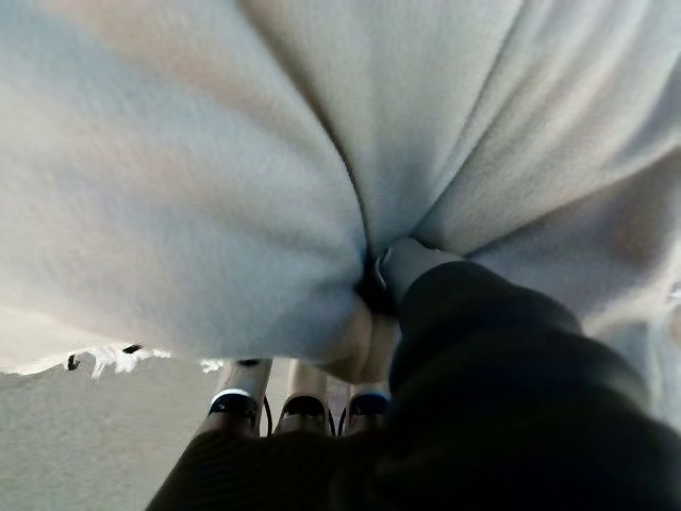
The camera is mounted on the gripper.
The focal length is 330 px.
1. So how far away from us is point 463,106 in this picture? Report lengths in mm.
79 mm
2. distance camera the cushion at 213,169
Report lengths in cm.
6 cm
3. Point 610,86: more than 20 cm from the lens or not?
no
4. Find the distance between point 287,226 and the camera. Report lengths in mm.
73 mm
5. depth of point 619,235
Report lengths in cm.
10 cm
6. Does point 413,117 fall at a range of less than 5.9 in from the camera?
yes
